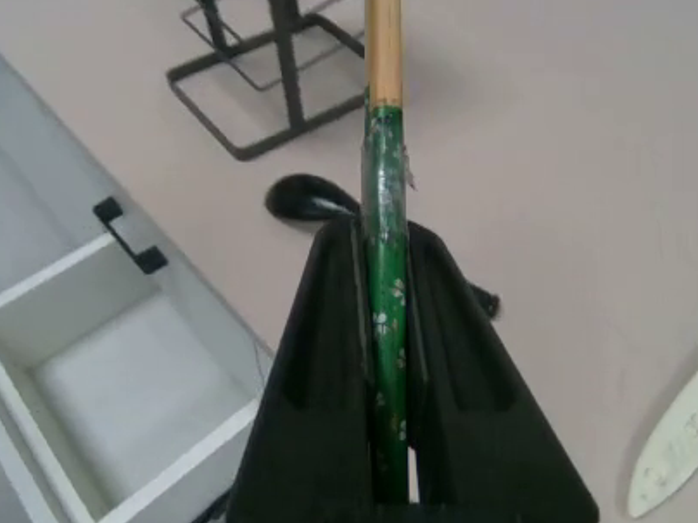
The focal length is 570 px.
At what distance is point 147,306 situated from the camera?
31.77 inches

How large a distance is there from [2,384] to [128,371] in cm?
17.1

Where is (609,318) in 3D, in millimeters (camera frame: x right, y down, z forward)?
(164, 36, 363)

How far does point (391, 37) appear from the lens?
128 mm

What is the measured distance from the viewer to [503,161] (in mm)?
449

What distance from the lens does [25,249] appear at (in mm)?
1306

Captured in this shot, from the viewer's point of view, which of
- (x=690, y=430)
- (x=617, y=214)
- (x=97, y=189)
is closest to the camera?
(x=690, y=430)

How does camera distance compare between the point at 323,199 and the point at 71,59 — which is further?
the point at 71,59

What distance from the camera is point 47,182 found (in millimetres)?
922

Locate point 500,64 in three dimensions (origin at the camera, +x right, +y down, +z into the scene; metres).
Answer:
(0.144, -0.188, 0.540)

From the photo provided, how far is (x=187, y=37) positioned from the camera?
1.684 ft

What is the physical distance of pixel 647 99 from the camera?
52.7cm

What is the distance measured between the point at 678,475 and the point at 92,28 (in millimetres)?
563

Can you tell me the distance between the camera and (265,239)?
1.218 ft

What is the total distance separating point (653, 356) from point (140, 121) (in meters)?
0.39

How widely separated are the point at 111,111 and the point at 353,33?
234mm

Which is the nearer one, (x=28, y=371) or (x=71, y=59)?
(x=71, y=59)
